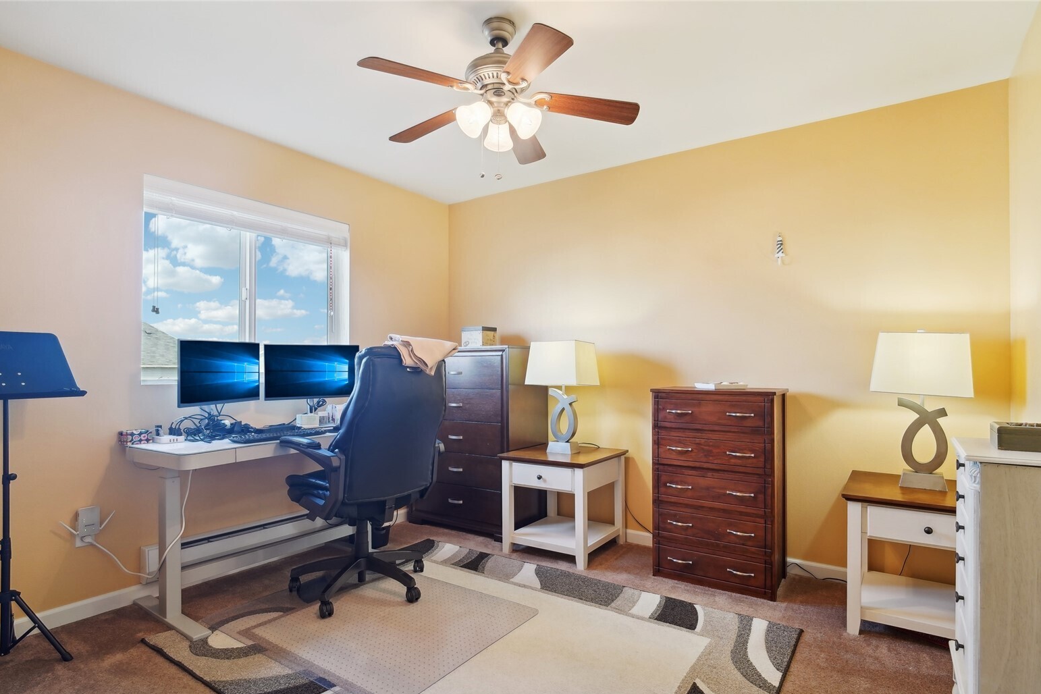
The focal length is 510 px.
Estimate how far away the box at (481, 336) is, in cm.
366.1
